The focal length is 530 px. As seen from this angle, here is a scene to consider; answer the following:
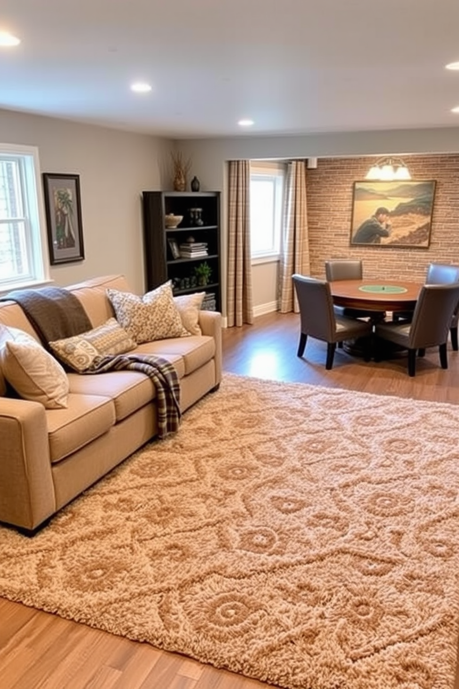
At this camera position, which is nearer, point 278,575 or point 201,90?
point 278,575

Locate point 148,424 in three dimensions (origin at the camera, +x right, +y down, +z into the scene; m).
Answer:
(-0.51, 0.50, 3.36)

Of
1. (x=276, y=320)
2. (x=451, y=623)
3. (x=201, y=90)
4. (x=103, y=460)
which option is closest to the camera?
(x=451, y=623)

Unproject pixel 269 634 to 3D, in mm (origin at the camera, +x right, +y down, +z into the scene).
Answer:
(141, 1035, 1909)

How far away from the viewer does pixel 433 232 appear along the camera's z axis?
738 centimetres

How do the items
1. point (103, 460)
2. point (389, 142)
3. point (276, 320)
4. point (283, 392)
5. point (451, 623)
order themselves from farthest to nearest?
point (276, 320) → point (389, 142) → point (283, 392) → point (103, 460) → point (451, 623)

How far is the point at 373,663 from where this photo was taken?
178 cm

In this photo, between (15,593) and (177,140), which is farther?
(177,140)

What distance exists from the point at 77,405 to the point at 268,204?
561cm

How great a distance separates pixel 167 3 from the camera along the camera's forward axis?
1.94 m

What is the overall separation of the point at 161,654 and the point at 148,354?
2.09 m

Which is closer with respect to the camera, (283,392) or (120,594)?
(120,594)

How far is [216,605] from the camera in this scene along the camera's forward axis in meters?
2.05

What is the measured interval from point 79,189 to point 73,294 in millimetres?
1657

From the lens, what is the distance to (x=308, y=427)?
370 centimetres

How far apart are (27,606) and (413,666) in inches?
56.5

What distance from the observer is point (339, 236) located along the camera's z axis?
7895 mm

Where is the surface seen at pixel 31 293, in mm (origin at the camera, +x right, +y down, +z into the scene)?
(-1294, -331, 3490)

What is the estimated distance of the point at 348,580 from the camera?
2188 mm

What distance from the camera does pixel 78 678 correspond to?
1.78 m

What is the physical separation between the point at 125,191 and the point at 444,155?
4.29 m

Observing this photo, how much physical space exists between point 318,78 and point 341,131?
2.73 m

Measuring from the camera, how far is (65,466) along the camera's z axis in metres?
2.62
